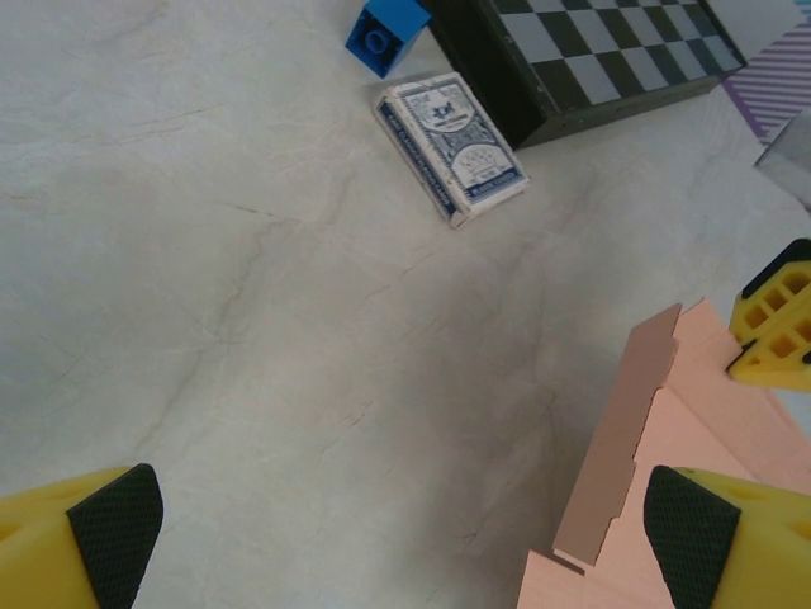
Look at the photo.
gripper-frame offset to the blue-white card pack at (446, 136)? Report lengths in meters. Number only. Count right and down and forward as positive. (0.029, -0.033, 0.246)
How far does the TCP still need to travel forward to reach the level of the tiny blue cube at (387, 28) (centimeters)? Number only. 27.2
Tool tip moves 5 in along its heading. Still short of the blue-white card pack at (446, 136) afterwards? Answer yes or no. Yes
